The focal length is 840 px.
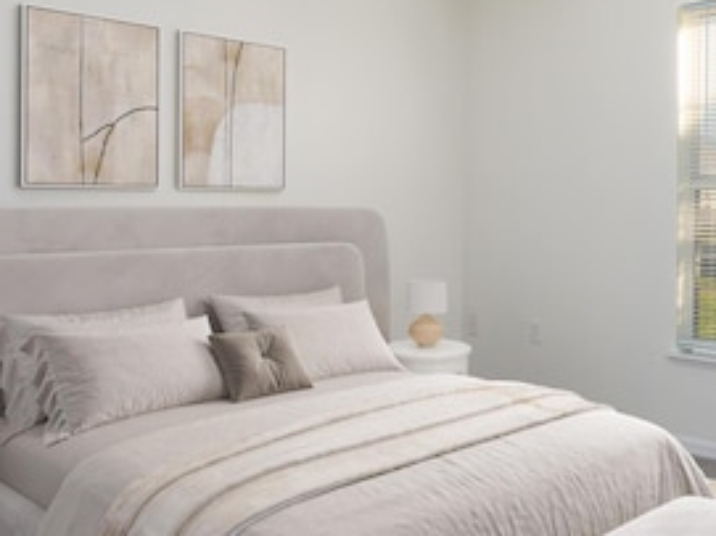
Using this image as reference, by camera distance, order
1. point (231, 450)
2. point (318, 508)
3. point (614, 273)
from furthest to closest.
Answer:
point (614, 273) > point (231, 450) > point (318, 508)

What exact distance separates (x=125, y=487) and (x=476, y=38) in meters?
3.66

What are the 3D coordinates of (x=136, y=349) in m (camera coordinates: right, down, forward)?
(-0.76, 0.29, 3.20)

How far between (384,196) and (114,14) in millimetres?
1734

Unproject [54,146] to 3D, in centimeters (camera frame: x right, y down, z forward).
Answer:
(-122, -51, 370)

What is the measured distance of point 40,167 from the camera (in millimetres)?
3679

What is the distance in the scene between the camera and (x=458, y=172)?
5.25 metres

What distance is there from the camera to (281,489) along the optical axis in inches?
86.5

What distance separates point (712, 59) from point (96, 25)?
114 inches

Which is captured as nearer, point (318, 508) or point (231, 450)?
point (318, 508)

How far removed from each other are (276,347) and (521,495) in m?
1.41

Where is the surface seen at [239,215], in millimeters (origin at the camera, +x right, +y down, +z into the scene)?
(-541, -257, 4165)

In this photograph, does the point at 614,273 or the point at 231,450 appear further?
the point at 614,273

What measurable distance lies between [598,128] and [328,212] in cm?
155

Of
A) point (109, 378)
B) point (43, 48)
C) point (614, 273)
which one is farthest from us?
point (614, 273)

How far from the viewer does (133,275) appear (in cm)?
371

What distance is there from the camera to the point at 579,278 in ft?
15.2

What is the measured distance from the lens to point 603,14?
4.43m

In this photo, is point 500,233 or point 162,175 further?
point 500,233

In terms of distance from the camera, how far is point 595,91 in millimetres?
4495

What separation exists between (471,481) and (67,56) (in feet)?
8.31

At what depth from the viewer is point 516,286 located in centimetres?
499

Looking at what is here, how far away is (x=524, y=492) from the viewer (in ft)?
7.48
